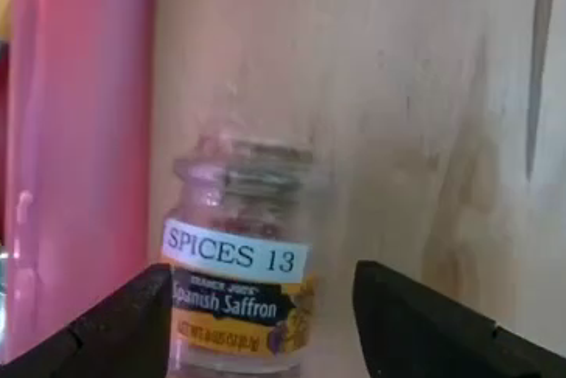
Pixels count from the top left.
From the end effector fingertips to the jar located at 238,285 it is 6 mm.
